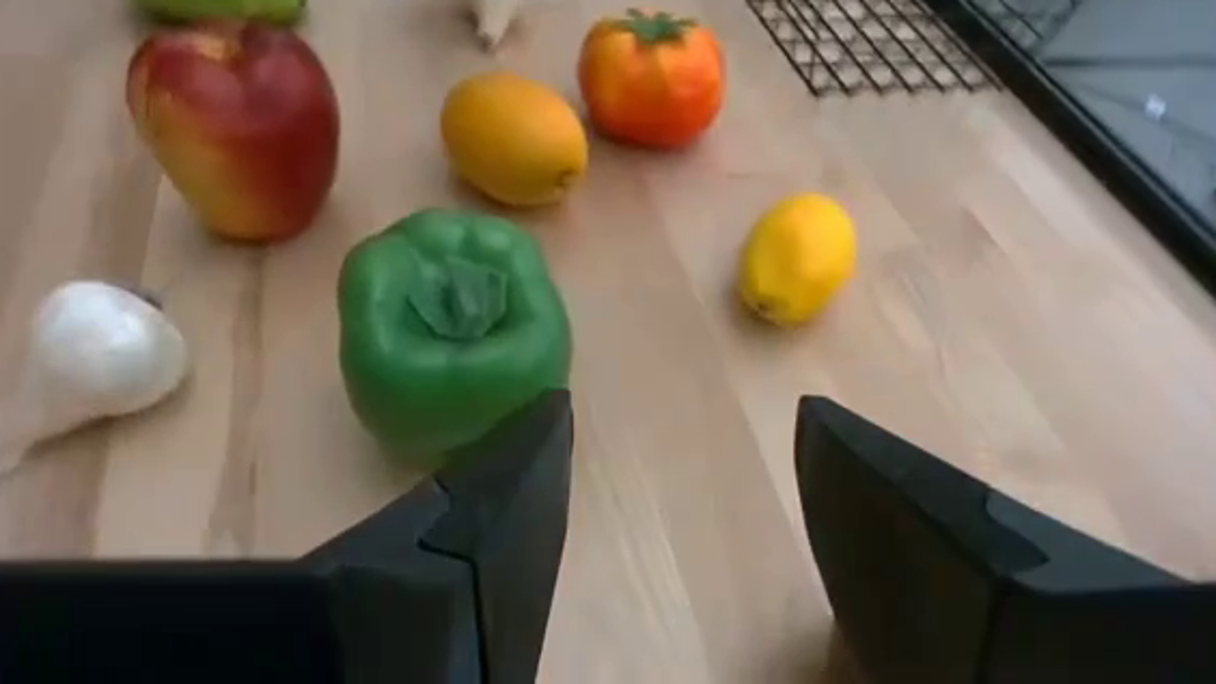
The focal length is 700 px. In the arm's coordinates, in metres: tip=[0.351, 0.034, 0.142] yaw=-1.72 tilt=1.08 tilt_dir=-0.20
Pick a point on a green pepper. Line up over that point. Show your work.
Green pepper: pixel (453, 329)
Where the gripper would land: (612, 667)
Error right in the image ≈ -0.056 m
Error up in the image ≈ 0.074 m
Image right, in the arm's axes = (cos(yaw), sin(yaw)) = (cos(-1.72), sin(-1.72)) = (-0.149, -0.989)
Image up, in the arm's axes = (-sin(yaw), cos(yaw)) = (0.989, -0.149)
Move = error right · image right + error up · image up = -0.056 · (-0.149, -0.989) + 0.074 · (0.989, -0.149) = (0.082, 0.044) m
New position = tip + move = (0.351, 0.034) + (0.082, 0.044) = (0.433, 0.078) m
Length of the move = √(0.082² + 0.044²) = 0.093 m
Lined up to begin with (within 0.02 m)? 0.093 ≥ 0.02, so no
